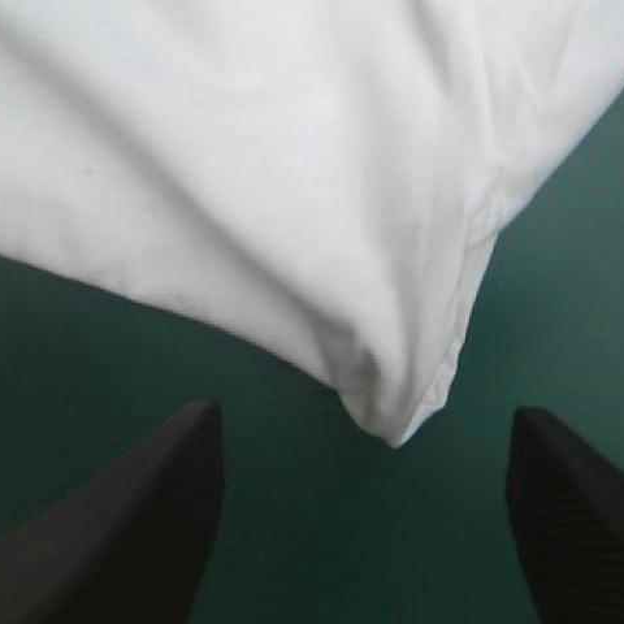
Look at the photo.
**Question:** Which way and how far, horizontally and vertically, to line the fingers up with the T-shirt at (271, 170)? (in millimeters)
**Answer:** left by 27 and up by 37

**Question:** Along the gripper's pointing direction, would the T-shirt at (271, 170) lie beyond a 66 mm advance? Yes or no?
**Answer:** Yes

